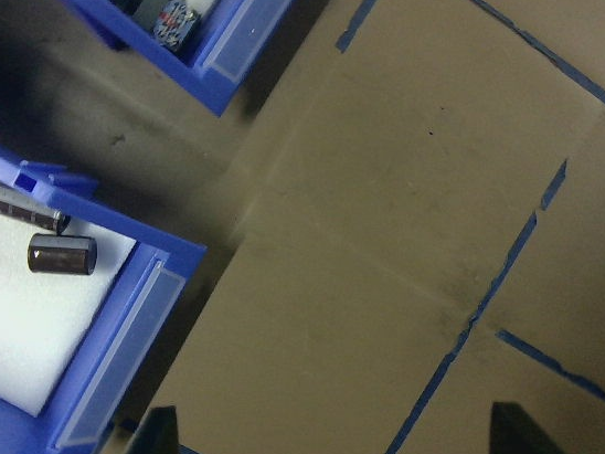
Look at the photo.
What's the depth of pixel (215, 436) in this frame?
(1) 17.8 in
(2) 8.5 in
(1)
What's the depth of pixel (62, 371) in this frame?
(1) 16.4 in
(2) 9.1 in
(1)
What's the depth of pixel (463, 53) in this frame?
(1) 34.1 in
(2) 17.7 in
(2)
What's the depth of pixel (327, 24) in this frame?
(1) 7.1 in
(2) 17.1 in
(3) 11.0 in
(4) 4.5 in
(2)
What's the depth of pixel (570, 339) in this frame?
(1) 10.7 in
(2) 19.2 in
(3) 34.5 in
(2)
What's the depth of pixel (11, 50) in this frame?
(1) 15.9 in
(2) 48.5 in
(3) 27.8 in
(1)
